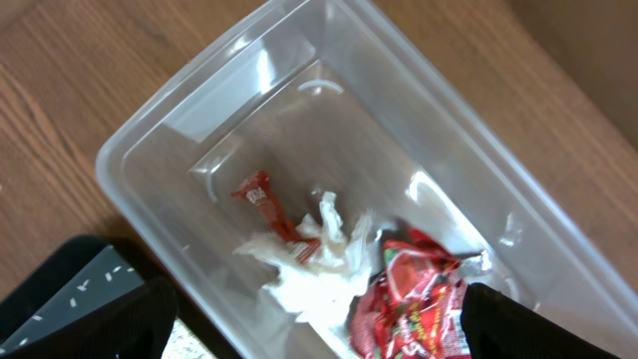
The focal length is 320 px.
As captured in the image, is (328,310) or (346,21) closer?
(346,21)

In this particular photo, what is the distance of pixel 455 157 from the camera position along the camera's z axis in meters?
0.218

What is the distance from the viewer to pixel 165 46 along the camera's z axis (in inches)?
11.17

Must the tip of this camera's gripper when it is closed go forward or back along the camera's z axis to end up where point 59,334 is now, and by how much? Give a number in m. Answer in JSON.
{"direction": "back", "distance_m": 0.034}

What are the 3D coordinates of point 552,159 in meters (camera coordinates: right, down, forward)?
(0.207, -0.019, 0.285)

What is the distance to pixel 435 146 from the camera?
230mm

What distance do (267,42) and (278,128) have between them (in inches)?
3.41

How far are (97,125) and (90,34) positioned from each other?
0.267 feet

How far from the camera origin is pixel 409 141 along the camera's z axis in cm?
26.1

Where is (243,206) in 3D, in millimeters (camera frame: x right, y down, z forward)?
(-66, 23, 278)

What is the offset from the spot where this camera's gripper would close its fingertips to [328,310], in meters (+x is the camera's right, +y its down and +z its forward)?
(0.007, 0.065, 0.149)

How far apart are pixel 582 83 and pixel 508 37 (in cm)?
7.7

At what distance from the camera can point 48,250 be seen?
0.896 ft

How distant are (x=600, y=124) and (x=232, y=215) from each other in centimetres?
33.7

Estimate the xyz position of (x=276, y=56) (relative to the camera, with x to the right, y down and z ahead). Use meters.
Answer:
(-0.031, -0.087, 0.228)

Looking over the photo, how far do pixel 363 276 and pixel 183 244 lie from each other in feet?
0.501

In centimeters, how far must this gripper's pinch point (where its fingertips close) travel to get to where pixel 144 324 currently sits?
4.5

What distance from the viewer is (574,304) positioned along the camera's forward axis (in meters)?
0.225

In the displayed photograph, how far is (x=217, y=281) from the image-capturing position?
0.901 feet

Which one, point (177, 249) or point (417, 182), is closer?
point (177, 249)

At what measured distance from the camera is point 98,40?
0.283 m

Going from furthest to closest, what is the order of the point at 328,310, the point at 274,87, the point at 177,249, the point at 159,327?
1. the point at 274,87
2. the point at 328,310
3. the point at 177,249
4. the point at 159,327

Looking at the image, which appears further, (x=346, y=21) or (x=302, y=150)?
(x=302, y=150)

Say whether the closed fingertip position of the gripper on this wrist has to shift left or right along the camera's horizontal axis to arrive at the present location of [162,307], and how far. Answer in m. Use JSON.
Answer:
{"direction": "left", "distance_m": 0.042}

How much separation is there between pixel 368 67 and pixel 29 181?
29.9cm

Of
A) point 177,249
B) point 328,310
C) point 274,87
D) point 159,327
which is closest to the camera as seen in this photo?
point 159,327

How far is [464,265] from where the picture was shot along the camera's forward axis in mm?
277
